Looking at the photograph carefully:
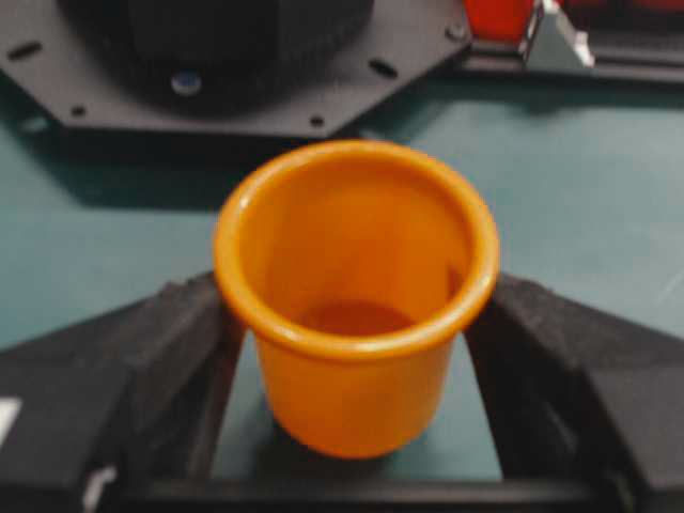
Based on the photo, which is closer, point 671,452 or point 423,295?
point 671,452

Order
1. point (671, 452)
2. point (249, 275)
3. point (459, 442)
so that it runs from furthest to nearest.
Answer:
point (459, 442)
point (249, 275)
point (671, 452)

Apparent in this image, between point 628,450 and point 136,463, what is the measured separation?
0.069 metres

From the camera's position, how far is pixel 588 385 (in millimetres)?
95

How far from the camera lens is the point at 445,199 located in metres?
0.142

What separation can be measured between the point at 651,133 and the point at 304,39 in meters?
0.143

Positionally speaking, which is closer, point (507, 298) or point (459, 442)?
point (507, 298)

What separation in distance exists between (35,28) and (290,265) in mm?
157

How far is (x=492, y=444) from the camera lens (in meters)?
0.186

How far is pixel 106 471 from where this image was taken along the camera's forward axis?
0.294 feet

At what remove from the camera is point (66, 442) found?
0.294 ft

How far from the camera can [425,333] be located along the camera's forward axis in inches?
4.73

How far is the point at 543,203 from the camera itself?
0.243 m

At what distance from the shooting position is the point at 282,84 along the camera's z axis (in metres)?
0.235

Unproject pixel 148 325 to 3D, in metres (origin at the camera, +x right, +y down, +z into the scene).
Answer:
(-0.030, 0.012, 0.113)

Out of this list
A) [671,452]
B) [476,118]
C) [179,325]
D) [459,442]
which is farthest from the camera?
[476,118]

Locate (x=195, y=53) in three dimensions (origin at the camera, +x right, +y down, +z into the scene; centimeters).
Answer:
(-4.7, -6.8, 23.5)

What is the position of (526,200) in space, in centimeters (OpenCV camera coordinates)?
(7.0, -1.8, 24.3)

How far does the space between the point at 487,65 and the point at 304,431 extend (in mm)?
173

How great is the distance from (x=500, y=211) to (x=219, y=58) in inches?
4.40

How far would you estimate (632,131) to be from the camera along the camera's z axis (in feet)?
0.883
